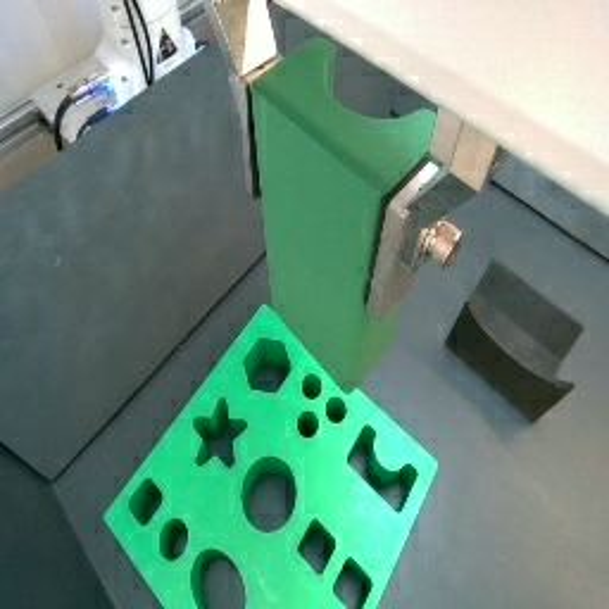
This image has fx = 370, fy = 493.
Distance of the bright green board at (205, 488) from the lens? 351 mm
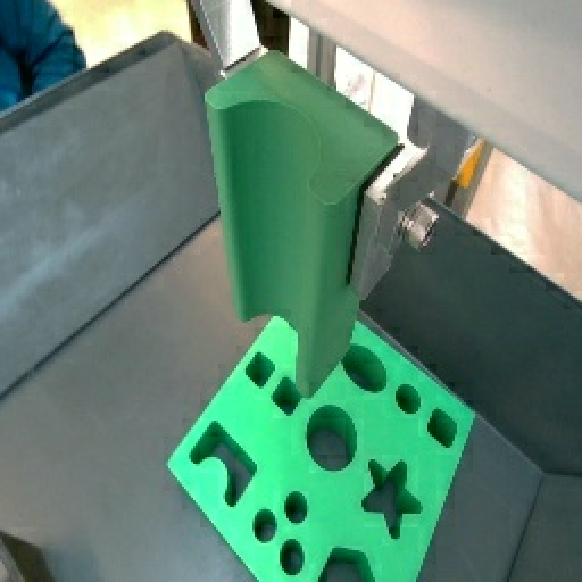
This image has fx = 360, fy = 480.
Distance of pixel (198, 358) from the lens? 458 mm
